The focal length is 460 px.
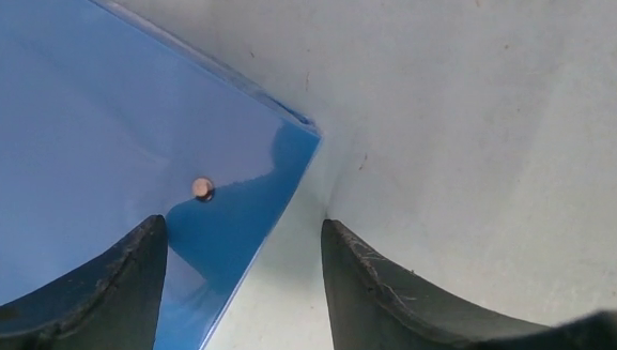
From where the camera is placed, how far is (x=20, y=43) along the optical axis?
0.495 feet

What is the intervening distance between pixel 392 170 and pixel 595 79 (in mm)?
59

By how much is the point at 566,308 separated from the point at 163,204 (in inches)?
5.24

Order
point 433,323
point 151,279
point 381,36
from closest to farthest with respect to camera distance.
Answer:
point 433,323 < point 151,279 < point 381,36

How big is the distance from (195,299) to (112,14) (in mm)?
103

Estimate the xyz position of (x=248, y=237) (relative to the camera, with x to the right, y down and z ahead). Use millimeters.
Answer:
(-21, 21, 154)

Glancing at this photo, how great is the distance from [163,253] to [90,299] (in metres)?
0.035

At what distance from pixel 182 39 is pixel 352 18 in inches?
2.17

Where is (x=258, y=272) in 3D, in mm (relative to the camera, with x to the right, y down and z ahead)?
(-18, 35, 163)

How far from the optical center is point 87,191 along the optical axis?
160 millimetres

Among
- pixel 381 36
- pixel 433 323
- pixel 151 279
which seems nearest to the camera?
pixel 433 323

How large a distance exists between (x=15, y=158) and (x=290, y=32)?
0.372ft

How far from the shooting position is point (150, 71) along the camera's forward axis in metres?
0.146

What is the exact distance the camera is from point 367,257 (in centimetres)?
11.1

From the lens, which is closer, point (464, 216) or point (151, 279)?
point (151, 279)

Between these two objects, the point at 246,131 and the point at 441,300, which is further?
the point at 246,131

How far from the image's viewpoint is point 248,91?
5.72 inches

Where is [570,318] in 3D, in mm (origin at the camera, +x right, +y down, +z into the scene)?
(80, 44, 151)

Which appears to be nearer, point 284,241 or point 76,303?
point 76,303

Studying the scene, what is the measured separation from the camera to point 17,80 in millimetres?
154

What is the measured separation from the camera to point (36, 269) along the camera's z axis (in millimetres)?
171

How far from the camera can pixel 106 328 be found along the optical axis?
7.1 centimetres

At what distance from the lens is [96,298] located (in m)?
0.081
